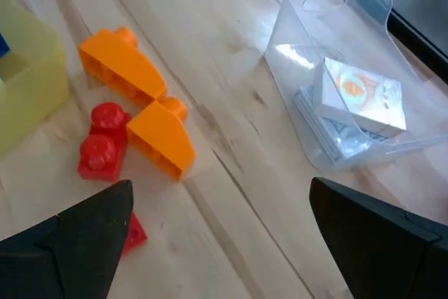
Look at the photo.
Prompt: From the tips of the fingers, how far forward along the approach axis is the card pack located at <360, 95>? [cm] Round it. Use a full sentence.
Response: Looking down the gripper's axis, the fingertips are behind the card pack located at <360, 95> by 18 centimeters.

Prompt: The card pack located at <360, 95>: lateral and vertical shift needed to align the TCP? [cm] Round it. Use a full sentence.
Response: The horizontal and vertical correction to target the card pack located at <360, 95> is 15 centimeters to the right and 1 centimeter up.

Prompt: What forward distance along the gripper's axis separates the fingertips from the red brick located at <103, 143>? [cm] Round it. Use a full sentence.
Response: The fingertips would draw even with the red brick located at <103, 143> after a forward move of 11 centimeters.

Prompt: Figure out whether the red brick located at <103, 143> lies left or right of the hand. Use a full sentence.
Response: From the hand's current position, the red brick located at <103, 143> is to the left.

